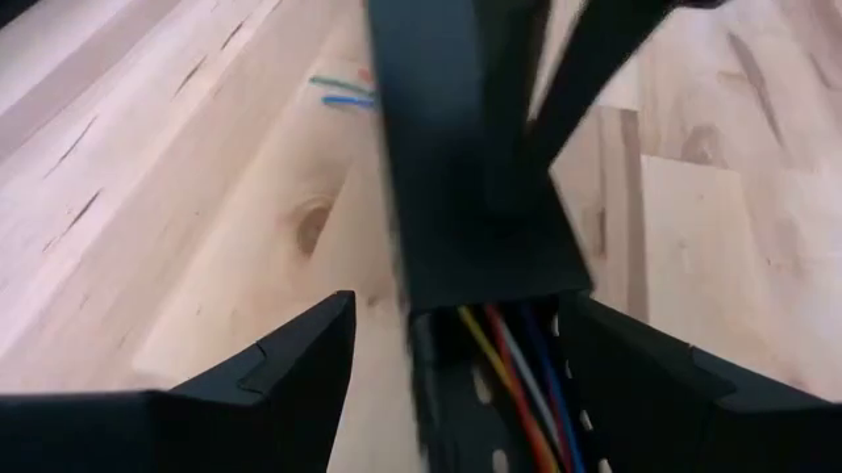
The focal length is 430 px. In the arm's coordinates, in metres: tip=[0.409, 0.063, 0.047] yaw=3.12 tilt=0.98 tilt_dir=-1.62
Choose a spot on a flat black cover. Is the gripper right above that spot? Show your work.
Flat black cover: at (459, 171)
Where the gripper would land: (463, 314)
Error right in the image ≈ 0.000 m
Error up in the image ≈ 0.042 m
Image right, in the arm's axes = (cos(yaw), sin(yaw)) = (cos(3.12), sin(3.12)) = (-1.000, 0.022)
Image up, in the arm's axes = (-sin(yaw), cos(yaw)) = (-0.022, -1.000)
Move = error right * image right + error up * image up = 0.000 * (-1.000, 0.022) + 0.042 * (-0.022, -1.000) = (-0.001, -0.042) m
New position = tip + move = (0.409, 0.063) + (-0.001, -0.042) = (0.408, 0.021) m
Length of the move = sqrt((-0.001)^2 + (-0.042)^2) = 0.042 m
Lined up (within 0.02 m)? 0.042 >= 0.02, so no
